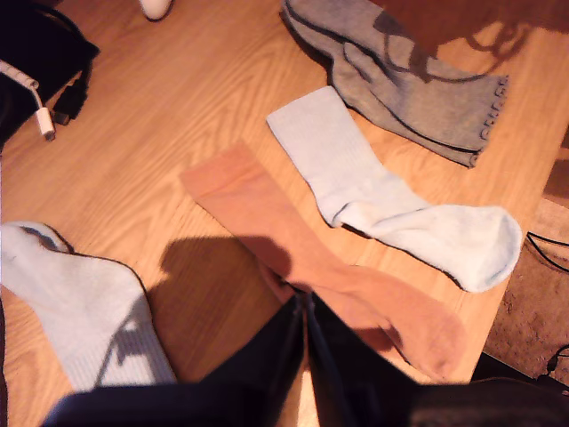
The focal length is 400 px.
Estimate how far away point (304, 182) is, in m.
0.353
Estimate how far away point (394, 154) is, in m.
0.364
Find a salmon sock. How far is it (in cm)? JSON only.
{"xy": [268, 214], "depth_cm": 31.1}
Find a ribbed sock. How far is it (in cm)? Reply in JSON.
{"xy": [382, 197], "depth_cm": 34.2}
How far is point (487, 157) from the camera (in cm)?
36.2
